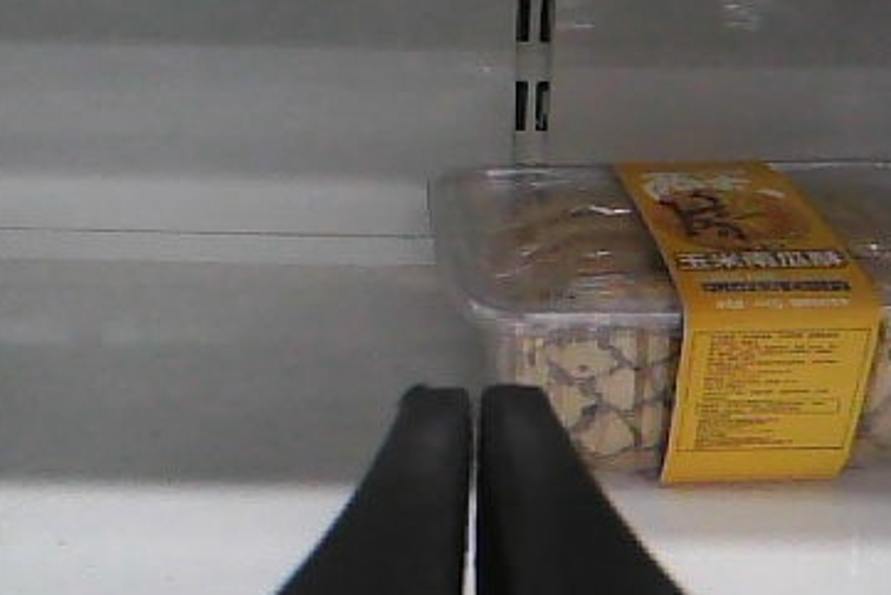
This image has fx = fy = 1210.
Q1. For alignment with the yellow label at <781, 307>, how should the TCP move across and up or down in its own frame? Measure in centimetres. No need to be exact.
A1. The alignment correction needed for the yellow label at <781, 307> in the gripper's frame is 11 cm right and 13 cm down.

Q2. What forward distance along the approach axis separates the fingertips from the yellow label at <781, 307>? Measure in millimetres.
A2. The approach-axis offset between the TCP and the yellow label at <781, 307> is 295 mm.

